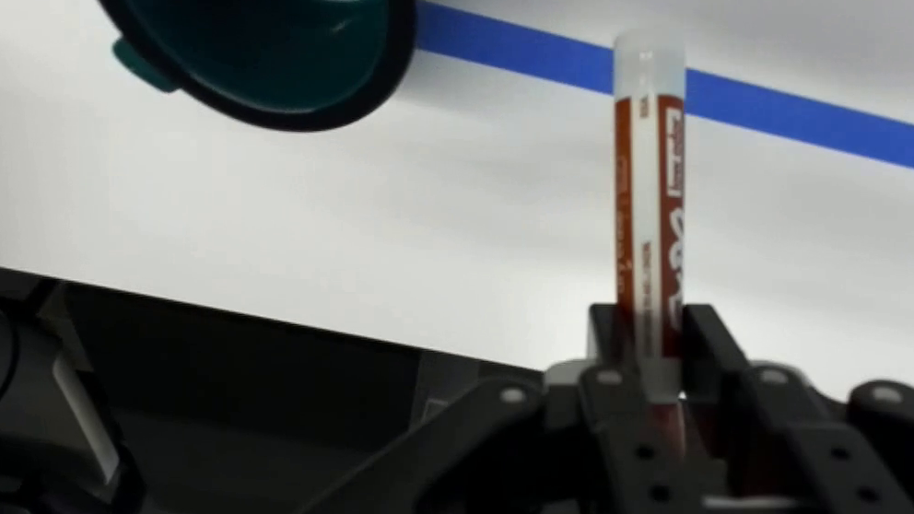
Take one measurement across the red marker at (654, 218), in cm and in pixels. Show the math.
Physical span ~ 1.6 cm
Edge pixels: (615, 218), (684, 218)
Span in the image = 684 - 615 = 69 px
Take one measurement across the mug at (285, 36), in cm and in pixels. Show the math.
Physical span ~ 9.8 cm
Edge pixels: (122, 36), (415, 36)
Span in the image = 415 - 122 = 293 px
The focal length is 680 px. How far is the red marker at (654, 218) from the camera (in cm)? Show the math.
Depth = focal length * physical span / span in the image = 680 * 1.6 / 69 = 15.8 cm
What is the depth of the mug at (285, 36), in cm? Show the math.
Depth = focal length * physical span / span in the image = 680 * 9.8 / 293 = 22.7 cm
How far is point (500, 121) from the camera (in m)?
0.35
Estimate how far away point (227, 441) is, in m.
0.95
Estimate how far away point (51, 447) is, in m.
1.05
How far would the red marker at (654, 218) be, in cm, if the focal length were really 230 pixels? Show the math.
Depth = focal length * physical span / span in the image = 230 * 1.6 / 69 = 5.3 cm
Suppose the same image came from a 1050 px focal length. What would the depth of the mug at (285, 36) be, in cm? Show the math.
Depth = focal length * physical span / span in the image = 1050 * 9.8 / 293 = 35.1 cm
